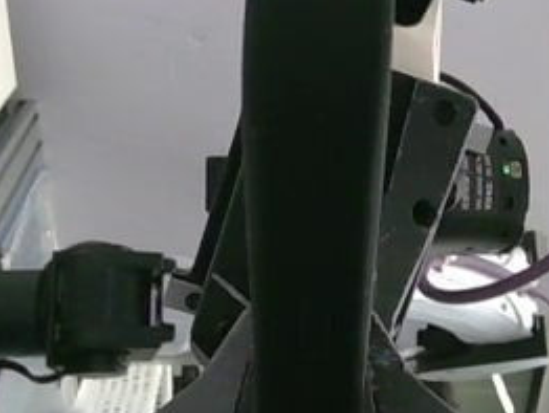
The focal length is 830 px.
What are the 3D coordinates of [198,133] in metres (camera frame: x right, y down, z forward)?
(-0.078, -0.075, 0.855)

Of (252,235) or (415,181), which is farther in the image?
(415,181)

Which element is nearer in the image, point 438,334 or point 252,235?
point 252,235

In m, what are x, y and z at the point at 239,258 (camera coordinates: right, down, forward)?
(-0.011, 0.017, 0.259)

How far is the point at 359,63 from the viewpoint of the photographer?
6.8 centimetres

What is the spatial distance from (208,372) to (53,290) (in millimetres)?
479

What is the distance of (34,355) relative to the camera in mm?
580

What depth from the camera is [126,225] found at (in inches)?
35.62

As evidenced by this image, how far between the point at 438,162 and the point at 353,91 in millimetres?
187

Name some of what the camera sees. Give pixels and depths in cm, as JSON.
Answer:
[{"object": "slab", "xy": [317, 89], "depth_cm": 6.9}]

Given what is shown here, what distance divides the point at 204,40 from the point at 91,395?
16.88 inches

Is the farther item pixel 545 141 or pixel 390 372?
pixel 545 141

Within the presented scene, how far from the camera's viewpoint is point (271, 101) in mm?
70

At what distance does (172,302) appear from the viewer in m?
0.55

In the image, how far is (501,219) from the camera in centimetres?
33.9

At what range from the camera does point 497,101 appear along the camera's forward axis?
83.7cm

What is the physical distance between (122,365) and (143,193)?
1.138ft

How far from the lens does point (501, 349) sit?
557mm
